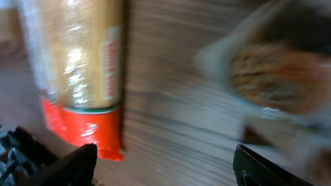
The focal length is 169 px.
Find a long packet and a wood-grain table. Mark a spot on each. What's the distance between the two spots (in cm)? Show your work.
Long packet: at (77, 67), depth ≈ 10.8 cm
Wood-grain table: at (170, 103), depth ≈ 12.0 cm
Gap in the image plane ≈ 6.5 cm
Depth gap = 12.0 - 10.8 = 1.2 cm
Distance = √(gap in the image plane² + depth gap²) = √(6.5² + 1.2²) = 6.6 cm
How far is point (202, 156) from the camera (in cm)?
12.5
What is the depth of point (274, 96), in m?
0.085
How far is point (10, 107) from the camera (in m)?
0.318
